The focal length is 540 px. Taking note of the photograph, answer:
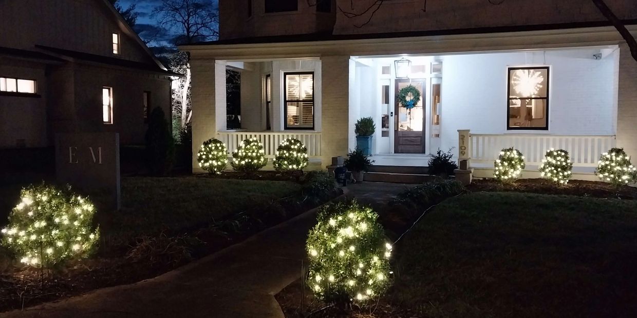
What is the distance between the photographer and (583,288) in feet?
18.9

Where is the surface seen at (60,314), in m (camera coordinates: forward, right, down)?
(5.13, -2.43, 1.46)

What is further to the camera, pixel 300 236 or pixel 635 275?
pixel 300 236

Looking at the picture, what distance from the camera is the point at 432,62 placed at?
52.7 feet

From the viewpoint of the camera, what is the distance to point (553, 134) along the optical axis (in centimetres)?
1391

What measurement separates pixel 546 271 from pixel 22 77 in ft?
59.1

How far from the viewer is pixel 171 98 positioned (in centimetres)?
2650

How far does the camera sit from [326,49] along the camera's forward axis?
1460 cm

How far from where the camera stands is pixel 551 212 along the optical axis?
9.40m

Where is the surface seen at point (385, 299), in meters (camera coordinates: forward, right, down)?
(5.50, 0.68, 1.42)

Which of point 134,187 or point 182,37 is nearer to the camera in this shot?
point 134,187

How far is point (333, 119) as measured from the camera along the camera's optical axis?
1463 centimetres

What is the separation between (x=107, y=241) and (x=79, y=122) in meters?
13.8

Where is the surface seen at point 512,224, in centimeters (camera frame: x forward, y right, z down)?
(852, 303, 102)

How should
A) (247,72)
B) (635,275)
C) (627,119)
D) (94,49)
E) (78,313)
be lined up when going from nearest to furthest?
(78,313)
(635,275)
(627,119)
(247,72)
(94,49)

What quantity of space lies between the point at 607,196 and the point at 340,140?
6489 millimetres

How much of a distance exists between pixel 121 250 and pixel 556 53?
12.1m

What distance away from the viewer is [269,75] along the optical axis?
17.7 metres

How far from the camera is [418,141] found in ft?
54.4

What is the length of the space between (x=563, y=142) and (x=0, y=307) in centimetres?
1240

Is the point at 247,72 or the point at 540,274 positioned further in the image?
the point at 247,72

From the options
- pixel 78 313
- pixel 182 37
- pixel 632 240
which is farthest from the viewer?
pixel 182 37

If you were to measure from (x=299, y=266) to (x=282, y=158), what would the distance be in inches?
300
